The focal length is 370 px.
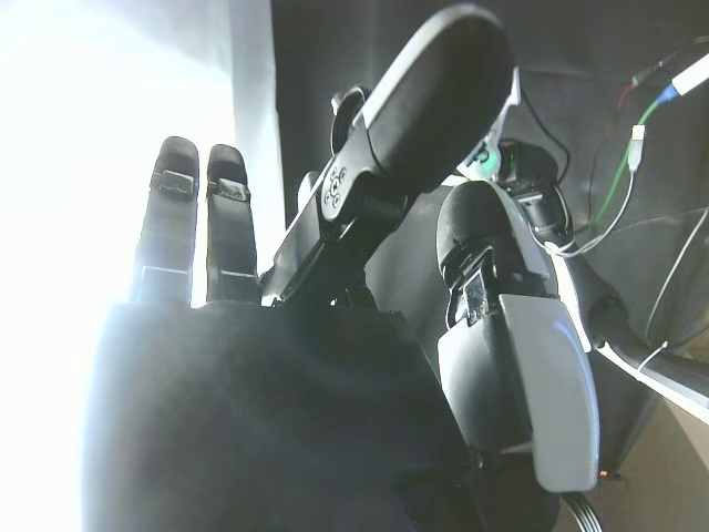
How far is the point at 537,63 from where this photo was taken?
67.5 cm

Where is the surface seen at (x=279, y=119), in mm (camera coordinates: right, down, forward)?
(-170, -342, 725)

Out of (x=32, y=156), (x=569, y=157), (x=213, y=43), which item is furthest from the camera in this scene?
(x=569, y=157)

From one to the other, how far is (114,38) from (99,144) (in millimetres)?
117

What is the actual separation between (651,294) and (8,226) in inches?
43.46

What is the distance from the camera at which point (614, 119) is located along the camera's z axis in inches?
27.59

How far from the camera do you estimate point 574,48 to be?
2.183 feet

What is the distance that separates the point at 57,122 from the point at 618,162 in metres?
0.903

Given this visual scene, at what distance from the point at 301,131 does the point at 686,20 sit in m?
0.743

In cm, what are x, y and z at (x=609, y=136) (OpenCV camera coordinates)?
(48.1, -30.6, 71.2)

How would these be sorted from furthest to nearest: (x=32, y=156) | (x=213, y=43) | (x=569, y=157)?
1. (x=569, y=157)
2. (x=213, y=43)
3. (x=32, y=156)

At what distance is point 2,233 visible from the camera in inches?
13.22

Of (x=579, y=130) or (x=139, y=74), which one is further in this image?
(x=579, y=130)

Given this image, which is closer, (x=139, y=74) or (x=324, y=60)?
(x=139, y=74)

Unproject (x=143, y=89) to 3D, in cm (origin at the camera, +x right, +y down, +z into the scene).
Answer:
(-27.5, -25.1, 44.5)

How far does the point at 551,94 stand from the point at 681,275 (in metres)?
0.501

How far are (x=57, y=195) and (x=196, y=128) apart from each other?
0.743 ft

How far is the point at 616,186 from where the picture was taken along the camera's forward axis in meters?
0.739

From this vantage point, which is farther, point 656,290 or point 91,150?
point 656,290

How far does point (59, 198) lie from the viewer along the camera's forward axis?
1.247 feet

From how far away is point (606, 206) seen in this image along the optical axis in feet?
2.479

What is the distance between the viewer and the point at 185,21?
18.63 inches

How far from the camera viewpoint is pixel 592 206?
76.1 cm
